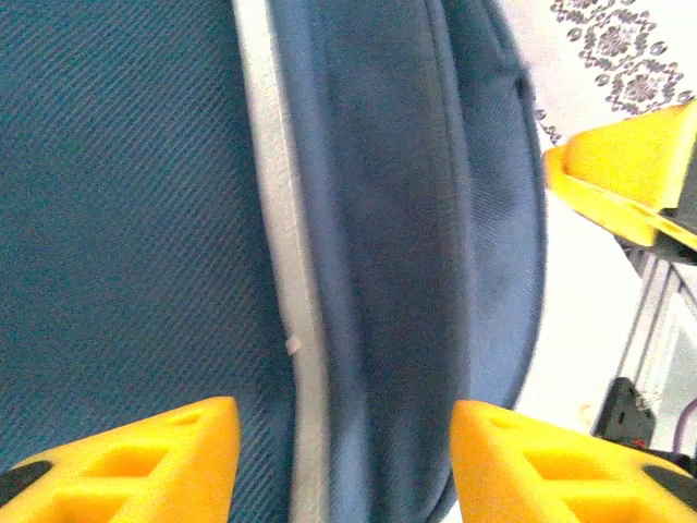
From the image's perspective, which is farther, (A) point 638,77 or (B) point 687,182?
(A) point 638,77

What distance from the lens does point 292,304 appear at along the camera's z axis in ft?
0.34

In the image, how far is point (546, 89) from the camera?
51.6 cm

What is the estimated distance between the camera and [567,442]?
7.2cm

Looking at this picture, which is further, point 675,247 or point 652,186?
point 675,247

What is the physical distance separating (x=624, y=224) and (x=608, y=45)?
1.223 ft

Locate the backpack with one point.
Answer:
(131,217)

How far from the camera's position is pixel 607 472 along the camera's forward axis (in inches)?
2.52

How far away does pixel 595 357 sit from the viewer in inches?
17.42

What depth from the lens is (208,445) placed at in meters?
0.08

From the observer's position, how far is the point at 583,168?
0.15 meters

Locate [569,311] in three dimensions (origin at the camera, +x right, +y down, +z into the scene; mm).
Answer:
(233, 47, 435)

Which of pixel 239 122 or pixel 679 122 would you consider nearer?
pixel 239 122

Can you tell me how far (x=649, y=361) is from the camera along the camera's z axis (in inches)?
19.50

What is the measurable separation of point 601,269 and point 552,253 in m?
0.09

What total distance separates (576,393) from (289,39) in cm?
43.5

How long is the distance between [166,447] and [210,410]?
0.01 metres

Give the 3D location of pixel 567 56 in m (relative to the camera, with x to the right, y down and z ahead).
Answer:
(0.257, -0.237, 0.481)
